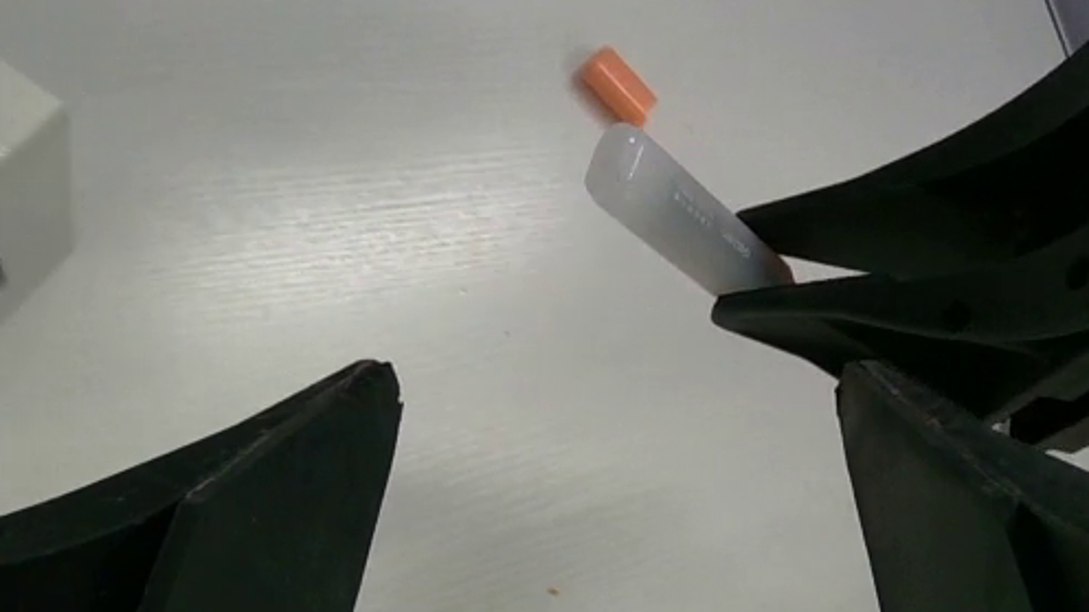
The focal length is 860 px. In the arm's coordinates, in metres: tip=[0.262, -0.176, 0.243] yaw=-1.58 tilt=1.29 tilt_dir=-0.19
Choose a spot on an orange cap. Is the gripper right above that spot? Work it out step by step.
Orange cap: at (607, 73)
Going straight down, the gripper lands at: (331, 497)
Error right in the picture ≈ 0.108 m
Error up in the picture ≈ 0.214 m
Picture right, in the arm's axes = (cos(yaw), sin(yaw)) = (cos(-1.58), sin(-1.58)) = (-0.009, -1.000)
Picture up, in the arm's axes = (-sin(yaw), cos(yaw)) = (1.000, -0.009)
Move = error right × picture right + error up × picture up = 0.108 × (-0.009, -1.000) + 0.214 × (1.000, -0.009) = (0.213, -0.110) m
Target = tip + move = (0.262, -0.176) + (0.213, -0.110) = (0.475, -0.286) m
Length of the move = √(0.213² + (-0.110)²) = 0.240 m
Lined up (within 0.02 m)? 0.240 ≥ 0.02, so no
